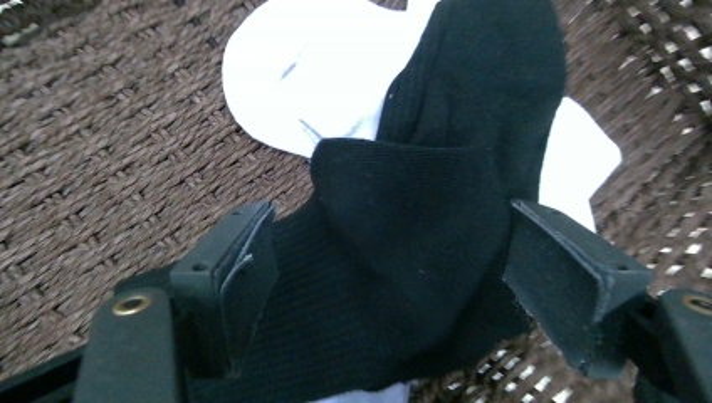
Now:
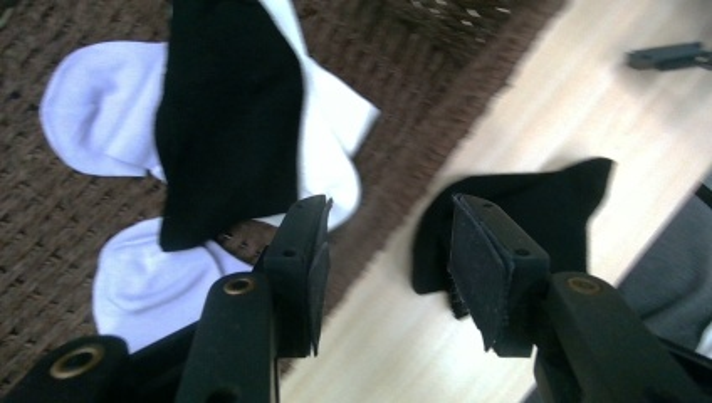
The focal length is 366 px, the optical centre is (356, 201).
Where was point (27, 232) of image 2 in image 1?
[148, 194]
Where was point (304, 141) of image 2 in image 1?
[543, 173]
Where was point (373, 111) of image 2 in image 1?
[617, 160]
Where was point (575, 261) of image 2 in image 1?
out of view
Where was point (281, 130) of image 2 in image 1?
[533, 151]
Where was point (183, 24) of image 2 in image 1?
out of view
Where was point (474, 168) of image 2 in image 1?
hidden
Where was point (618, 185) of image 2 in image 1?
out of view
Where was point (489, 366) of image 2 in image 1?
out of view
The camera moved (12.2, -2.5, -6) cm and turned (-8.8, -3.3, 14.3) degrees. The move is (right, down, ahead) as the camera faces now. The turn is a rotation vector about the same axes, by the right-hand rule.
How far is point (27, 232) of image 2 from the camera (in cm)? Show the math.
Same point in image 1: (148, 194)
Lens distortion: small
Corrected for the turn = (148, 194) rotated by (8.8, 3.3, -14.3) degrees = (172, 187)
Disparity in x = 172 - 27 = 145 px
Pixels from centre = 172 - 356 = -184 px
Depth = (focal length * move right - pixels from centre * move ahead) / disparity = (366 * 12.2 - (-184) * (-6)) / 145 = (4465.2 - 1104) / 145 = 3361.2 / 145 = 23.2 cm
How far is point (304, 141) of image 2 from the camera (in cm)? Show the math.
Same point in image 1: (543, 173)
Lens distortion: small
Corrected for the turn = (543, 173) rotated by (8.8, 3.3, -14.3) degrees = (556, 62)
Disparity in x = 556 - 304 = 252 px
Pixels from centre = 556 - 356 = 200 px
Depth = (focal length * move right - pixels from centre * move ahead) / disparity = (366 * 12.2 - 200 * (-6)) / 252 = (4465.2 - (-1200)) / 252 = 5665.2 / 252 = 22.5 cm
